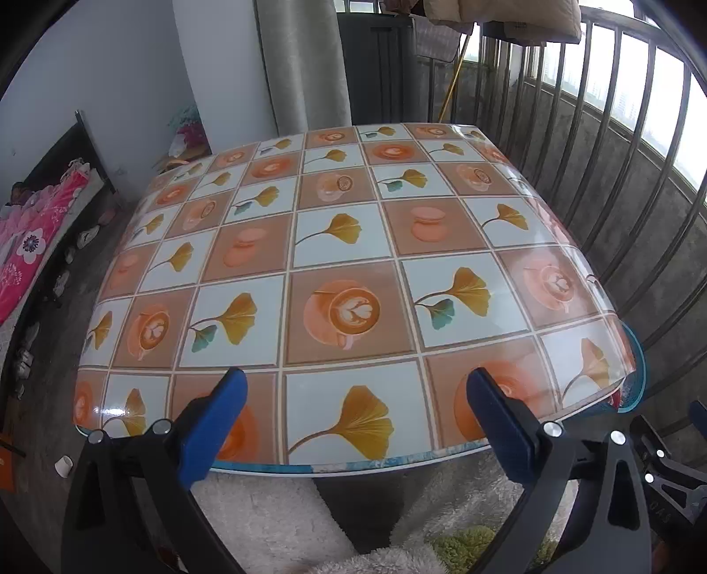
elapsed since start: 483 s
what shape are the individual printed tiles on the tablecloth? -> They're square.
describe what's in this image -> A table with a checkered ginkgo-leaf and coffee-cup cover sits in front of two dark gripper fingers, with a pink-covered bed on the left and metal railings on the right.
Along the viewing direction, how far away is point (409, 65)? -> The camera is 70.6 centimetres from point (409, 65).
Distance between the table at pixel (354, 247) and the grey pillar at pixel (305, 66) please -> approx 83.7 centimetres
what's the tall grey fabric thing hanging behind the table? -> It looks like a curtain.
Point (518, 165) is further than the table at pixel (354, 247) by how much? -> About 85.7 centimetres.
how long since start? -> 483 s
